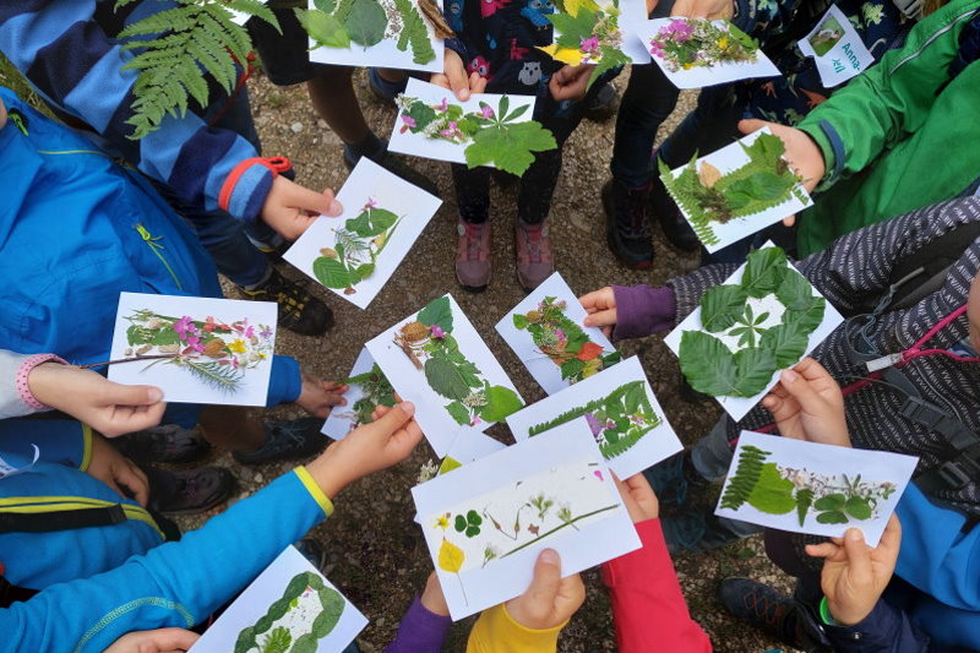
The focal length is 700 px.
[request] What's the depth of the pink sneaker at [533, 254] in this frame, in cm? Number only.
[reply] 104.4
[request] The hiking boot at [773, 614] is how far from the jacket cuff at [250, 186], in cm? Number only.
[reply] 76.1
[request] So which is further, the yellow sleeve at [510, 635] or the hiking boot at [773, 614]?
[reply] hiking boot
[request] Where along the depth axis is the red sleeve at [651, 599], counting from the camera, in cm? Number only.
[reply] 60.2
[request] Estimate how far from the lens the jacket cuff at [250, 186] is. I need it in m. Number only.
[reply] 0.633
